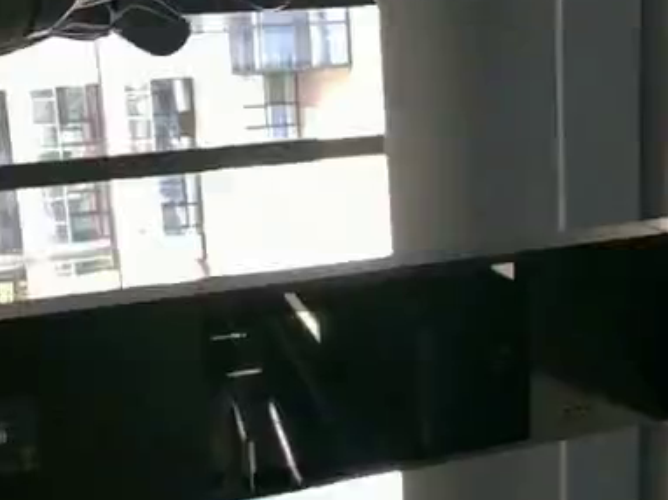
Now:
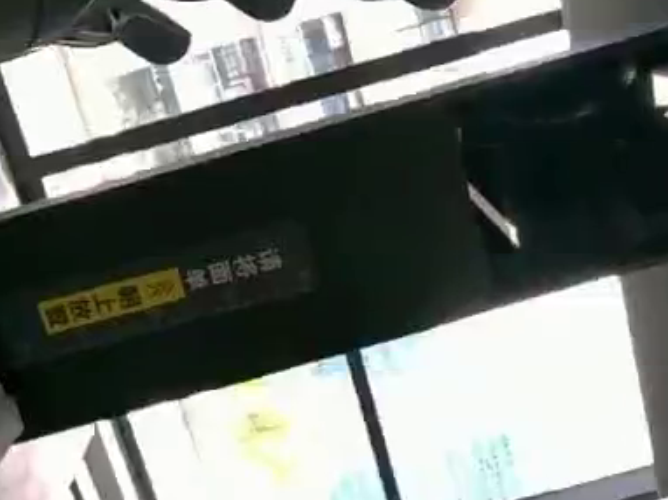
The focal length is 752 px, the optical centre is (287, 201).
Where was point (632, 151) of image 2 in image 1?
[361, 372]
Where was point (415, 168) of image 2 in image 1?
[157, 362]
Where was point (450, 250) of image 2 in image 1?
[180, 445]
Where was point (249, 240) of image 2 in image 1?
out of view
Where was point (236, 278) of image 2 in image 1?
out of view
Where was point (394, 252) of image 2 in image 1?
[124, 441]
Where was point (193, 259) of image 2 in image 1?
out of view
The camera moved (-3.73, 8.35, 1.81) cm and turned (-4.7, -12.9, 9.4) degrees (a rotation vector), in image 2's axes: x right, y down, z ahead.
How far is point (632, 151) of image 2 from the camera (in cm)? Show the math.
In image 1: (361, 372)
Lens distortion: small
With the camera's turn undone = (361, 372) rotated by (4.7, 12.9, -9.4) degrees = (559, 286)
Disparity in y = 286 - 151 = 135 px
Pixels from centre = 286 - 201 = 85 px
Depth = (focal length × move down - pixels from centre × move ahead) / disparity = (752 × 8.35 - 85 × 1.81) / 135 = (6279.2 - 153.85) / 135 = 6125.35 / 135 = 45.4 cm
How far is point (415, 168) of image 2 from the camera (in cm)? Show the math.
In image 1: (157, 362)
Lens distortion: small
With the camera's turn undone = (157, 362) rotated by (4.7, 12.9, -9.4) degrees = (350, 302)
Disparity in y = 302 - 168 = 134 px
Pixels from centre = 302 - 201 = 101 px
Depth = (focal length × move down - pixels from centre × move ahead) / disparity = (752 × 8.35 - 101 × 1.81) / 134 = (6279.2 - 182.81) / 134 = 6096.39 / 134 = 45.5 cm
